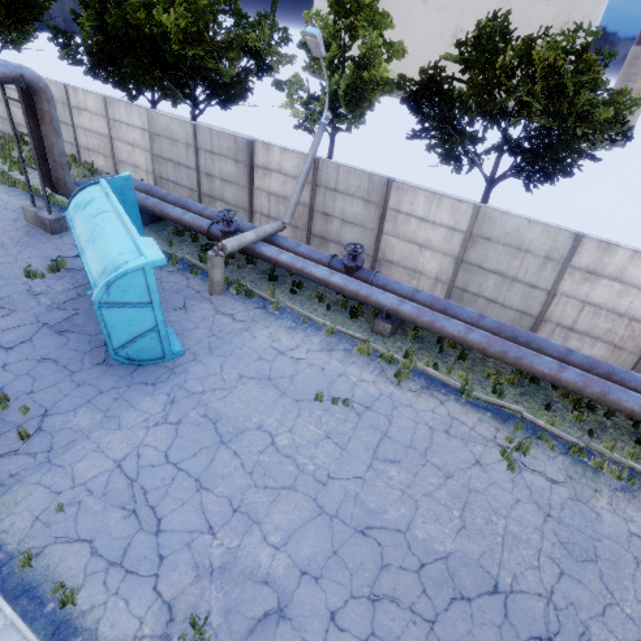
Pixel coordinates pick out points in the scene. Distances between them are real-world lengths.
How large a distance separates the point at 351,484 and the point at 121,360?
236 inches

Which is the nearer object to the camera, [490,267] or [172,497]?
[172,497]

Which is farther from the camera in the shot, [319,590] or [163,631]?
[319,590]

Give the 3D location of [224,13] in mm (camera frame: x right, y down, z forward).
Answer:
(-4340, -13963, 18943)

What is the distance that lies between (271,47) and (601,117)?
15092 millimetres

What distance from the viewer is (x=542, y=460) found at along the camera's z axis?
934 cm

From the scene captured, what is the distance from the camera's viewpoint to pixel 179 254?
15.1 m

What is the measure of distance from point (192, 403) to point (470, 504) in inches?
249

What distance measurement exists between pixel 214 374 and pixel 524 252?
9.51 metres

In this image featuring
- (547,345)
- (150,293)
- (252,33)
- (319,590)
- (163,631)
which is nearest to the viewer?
(163,631)

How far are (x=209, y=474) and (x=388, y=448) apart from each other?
12.5 ft

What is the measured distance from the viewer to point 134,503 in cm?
756

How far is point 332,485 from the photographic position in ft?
27.2

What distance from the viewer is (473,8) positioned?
62247mm

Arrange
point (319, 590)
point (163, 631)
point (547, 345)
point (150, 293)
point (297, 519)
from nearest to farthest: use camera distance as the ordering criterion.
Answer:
point (163, 631)
point (319, 590)
point (297, 519)
point (150, 293)
point (547, 345)

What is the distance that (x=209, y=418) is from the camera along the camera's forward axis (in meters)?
9.31

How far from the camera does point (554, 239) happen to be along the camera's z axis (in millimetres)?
11631

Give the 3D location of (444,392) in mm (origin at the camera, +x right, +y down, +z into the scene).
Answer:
(3275, 1897, 10871)

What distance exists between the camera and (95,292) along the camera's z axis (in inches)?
348

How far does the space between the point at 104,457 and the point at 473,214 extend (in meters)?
11.4

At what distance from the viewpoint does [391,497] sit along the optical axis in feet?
26.9

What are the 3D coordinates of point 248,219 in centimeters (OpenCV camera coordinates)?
(-303, -426, 1762)

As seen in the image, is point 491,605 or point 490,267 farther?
point 490,267
